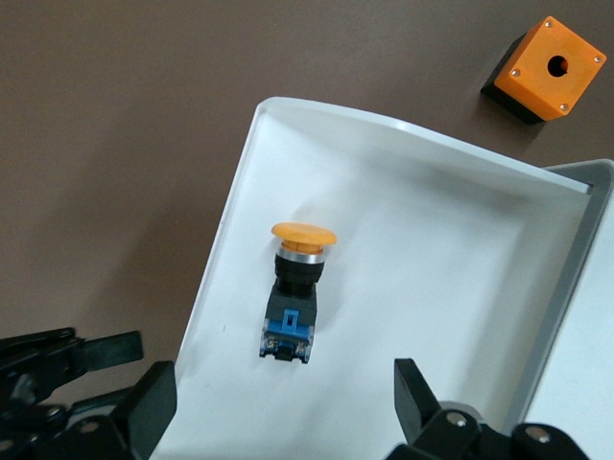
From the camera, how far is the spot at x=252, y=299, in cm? 24.7 cm
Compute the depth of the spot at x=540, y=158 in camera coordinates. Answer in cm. 45.3 cm
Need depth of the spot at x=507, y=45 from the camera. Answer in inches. 17.3 in
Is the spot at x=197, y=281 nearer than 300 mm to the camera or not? no
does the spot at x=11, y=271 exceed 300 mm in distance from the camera yes
